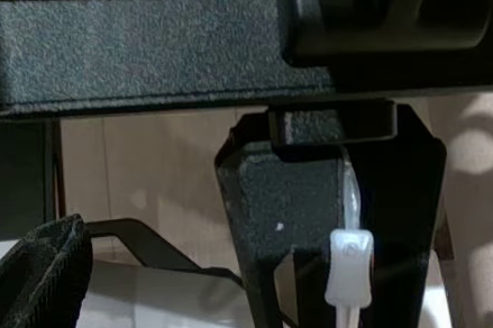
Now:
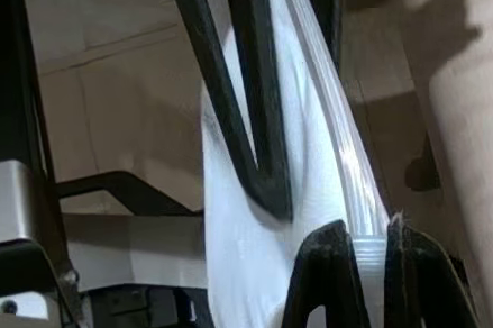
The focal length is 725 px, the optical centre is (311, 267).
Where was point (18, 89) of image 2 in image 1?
[40, 164]
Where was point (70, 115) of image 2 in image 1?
[87, 145]
